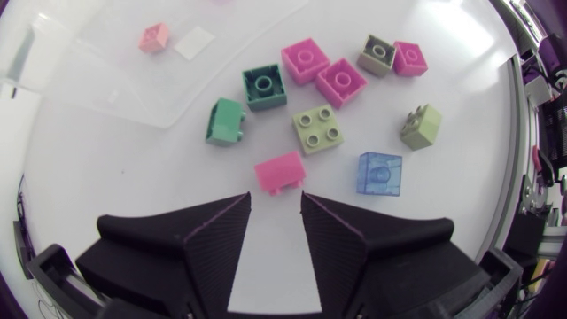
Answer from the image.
Q: Putting the green brick at (229, 121) and the blue brick at (380, 173) in a lunchbox without changing their sideways order in the image, on which side does the green brick at (229, 121) end up: right or left?
A: left
Q: If the image were rotated 180 degrees, which side would the blue brick at (380, 173) be on, left or right?
A: left
Q: If detections are sorted by top-left-origin y in descending order, which comes first, the green brick at (229, 121) or the red brick at (281, 171)?
A: the red brick
Q: From the camera's viewpoint, should the lime brick at (319, 129) be moved right or left to close the sideways gap to the green brick at (229, 121)?
A: left
